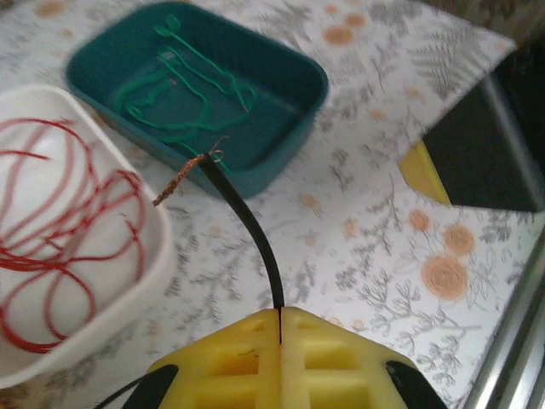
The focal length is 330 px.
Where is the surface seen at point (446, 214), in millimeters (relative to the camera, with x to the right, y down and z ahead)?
(164, 9, 316)

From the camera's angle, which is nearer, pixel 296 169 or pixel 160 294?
pixel 160 294

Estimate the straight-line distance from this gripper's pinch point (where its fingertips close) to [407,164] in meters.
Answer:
0.115

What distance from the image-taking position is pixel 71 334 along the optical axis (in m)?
0.262

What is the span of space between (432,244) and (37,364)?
311 millimetres

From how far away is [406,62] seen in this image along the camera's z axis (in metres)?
0.413

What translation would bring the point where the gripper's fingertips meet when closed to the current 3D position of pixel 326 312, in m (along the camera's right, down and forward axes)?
(0.041, 0.055, 0.181)

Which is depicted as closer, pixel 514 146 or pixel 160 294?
pixel 514 146

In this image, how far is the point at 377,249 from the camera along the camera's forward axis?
0.300m

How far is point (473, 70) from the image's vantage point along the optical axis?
407 mm

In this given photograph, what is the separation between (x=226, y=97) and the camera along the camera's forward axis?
0.382 meters

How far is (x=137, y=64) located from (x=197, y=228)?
0.721 feet

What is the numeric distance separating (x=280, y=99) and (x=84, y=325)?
29.0 centimetres

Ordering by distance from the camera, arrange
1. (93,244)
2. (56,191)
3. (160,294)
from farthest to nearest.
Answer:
(56,191)
(93,244)
(160,294)

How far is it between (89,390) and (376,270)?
0.248 m

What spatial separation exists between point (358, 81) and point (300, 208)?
188mm

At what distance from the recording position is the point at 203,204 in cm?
32.2

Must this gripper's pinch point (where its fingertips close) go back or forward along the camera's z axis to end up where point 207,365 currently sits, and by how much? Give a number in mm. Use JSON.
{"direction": "back", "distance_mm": 27}

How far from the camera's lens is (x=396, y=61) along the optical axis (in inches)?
16.31

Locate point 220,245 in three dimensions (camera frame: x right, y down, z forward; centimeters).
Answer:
(-5.0, 3.7, 30.3)

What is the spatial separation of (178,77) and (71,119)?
130 millimetres

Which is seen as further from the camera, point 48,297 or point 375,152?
point 375,152

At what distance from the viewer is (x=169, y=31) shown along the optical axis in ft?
1.240

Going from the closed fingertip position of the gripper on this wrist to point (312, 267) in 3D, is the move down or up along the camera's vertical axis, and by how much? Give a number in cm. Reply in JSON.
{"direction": "down", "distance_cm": 2.1}

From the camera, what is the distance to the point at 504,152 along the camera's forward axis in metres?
0.128

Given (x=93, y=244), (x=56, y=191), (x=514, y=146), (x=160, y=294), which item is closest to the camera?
(x=514, y=146)

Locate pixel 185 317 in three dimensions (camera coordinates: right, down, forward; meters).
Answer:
(-0.075, 0.093, 0.273)
